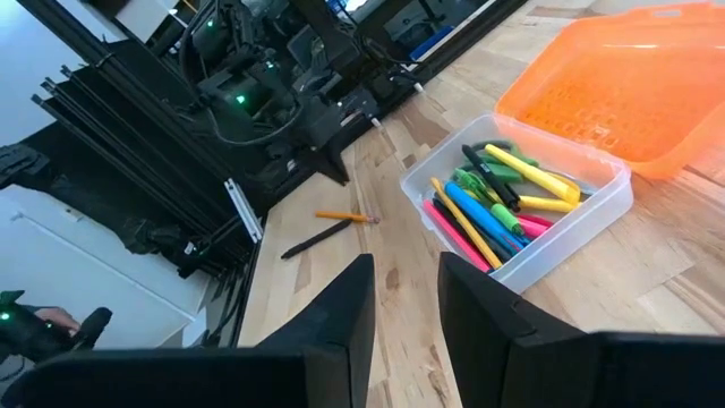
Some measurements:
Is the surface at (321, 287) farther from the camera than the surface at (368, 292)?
yes
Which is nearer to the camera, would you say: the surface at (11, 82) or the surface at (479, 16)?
the surface at (479, 16)
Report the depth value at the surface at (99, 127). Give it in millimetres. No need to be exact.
2630 mm
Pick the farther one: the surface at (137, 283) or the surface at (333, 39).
the surface at (137, 283)
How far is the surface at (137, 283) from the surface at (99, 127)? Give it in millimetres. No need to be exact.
1223 mm
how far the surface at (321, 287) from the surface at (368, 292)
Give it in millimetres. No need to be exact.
395 mm
